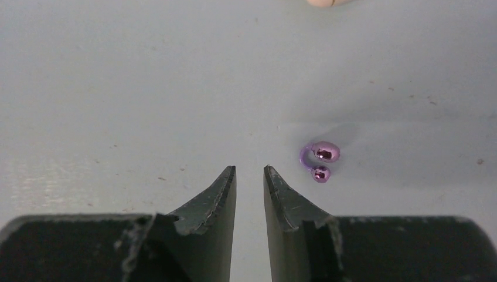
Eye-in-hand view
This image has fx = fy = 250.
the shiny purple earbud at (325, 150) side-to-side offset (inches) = 2.1 to the right
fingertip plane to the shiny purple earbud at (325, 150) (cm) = 2.9
